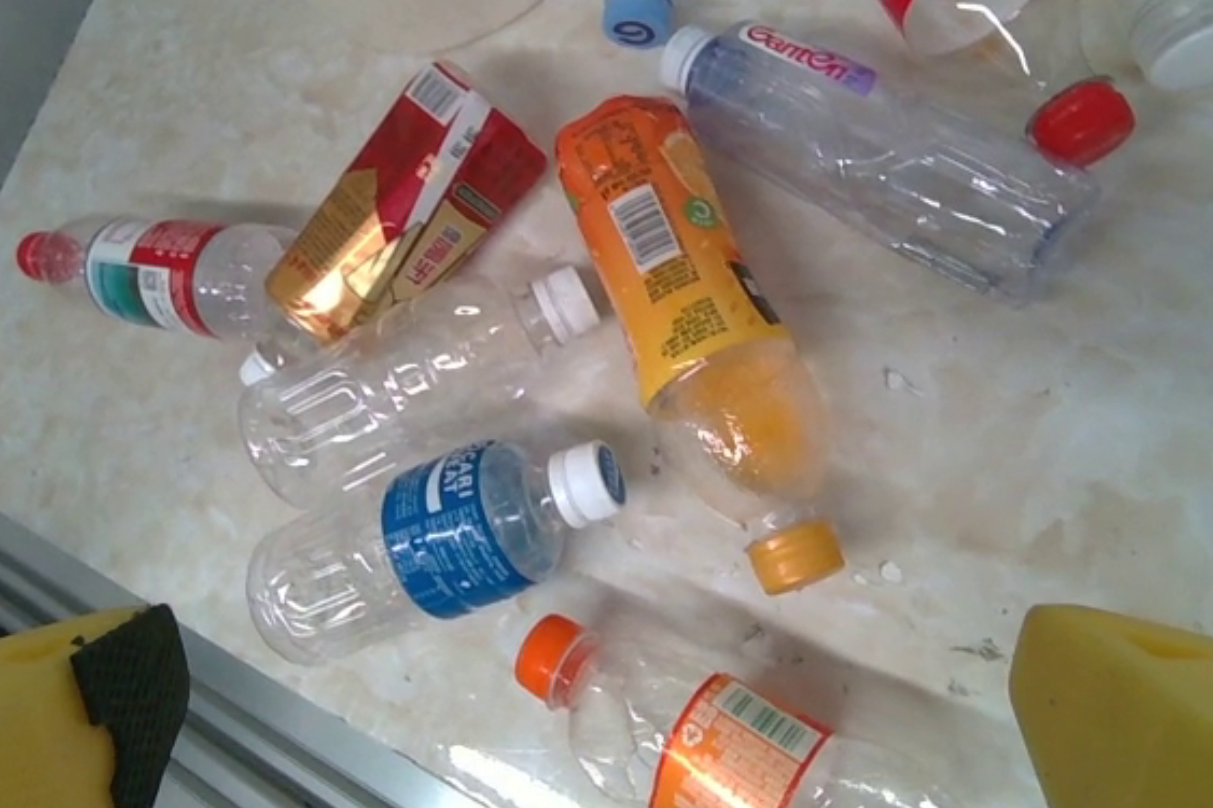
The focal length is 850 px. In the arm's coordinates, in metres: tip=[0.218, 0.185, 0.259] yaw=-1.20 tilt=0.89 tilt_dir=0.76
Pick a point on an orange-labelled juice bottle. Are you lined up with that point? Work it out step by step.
Orange-labelled juice bottle: at (729, 393)
Spot straight below the gripper: (883, 644)
Offset right in the picture ≈ -0.036 m
Offset up in the picture ≈ 0.084 m
Picture right, in the arm's axes = (cos(yaw), sin(yaw)) = (cos(-1.20), sin(-1.20)) = (0.362, -0.932)
Picture up, in the arm's axes = (-sin(yaw), cos(yaw)) = (0.932, 0.362)
Move = offset right · picture right + offset up · picture up = -0.036 · (0.362, -0.932) + 0.084 · (0.932, 0.362) = (0.065, 0.064) m
New position = tip + move = (0.218, 0.185) + (0.065, 0.064) = (0.283, 0.249) m
Length of the move = √(0.065² + 0.064²) = 0.091 m
Lined up (within 0.02 m)? 0.091 ≥ 0.02, so no
